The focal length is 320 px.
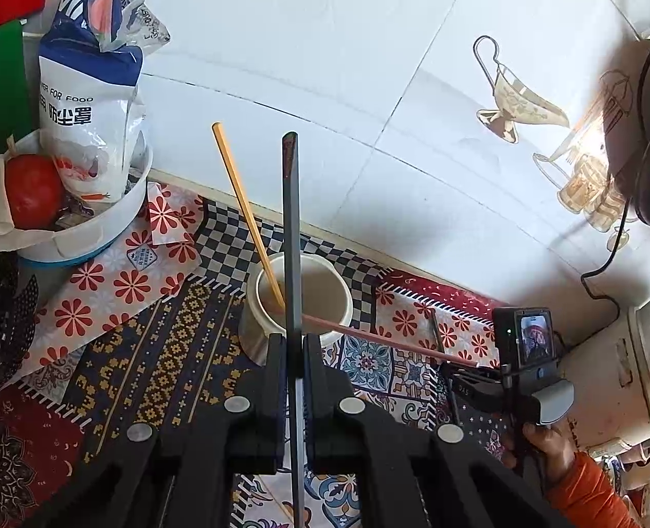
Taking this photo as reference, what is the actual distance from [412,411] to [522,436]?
0.466 ft

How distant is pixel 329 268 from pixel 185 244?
163mm

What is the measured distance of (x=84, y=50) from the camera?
4.95 inches

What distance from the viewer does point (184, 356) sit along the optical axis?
277 millimetres

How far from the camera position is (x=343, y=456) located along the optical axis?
66 millimetres

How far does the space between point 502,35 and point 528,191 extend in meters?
0.177

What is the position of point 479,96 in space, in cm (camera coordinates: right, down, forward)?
(14.6, -15.3, 23.7)

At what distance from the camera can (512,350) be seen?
240mm

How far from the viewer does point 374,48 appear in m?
0.223

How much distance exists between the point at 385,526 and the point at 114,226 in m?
0.300

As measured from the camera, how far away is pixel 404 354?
14.85 inches

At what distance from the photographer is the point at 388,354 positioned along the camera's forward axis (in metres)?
0.372

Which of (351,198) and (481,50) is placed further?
(351,198)

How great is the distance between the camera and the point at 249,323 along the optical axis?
259 mm

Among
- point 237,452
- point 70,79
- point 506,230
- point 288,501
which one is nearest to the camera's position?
point 237,452

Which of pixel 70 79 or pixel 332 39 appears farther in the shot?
pixel 332 39

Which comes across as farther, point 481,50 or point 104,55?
point 481,50

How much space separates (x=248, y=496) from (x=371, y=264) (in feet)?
0.997

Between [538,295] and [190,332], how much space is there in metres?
0.497

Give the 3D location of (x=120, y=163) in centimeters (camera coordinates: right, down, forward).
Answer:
(-16.6, -8.3, 21.0)

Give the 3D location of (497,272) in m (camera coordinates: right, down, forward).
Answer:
(0.244, 0.012, 0.401)

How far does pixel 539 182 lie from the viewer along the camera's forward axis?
0.288m

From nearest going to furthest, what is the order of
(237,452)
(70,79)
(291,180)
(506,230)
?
(237,452) < (291,180) < (70,79) < (506,230)
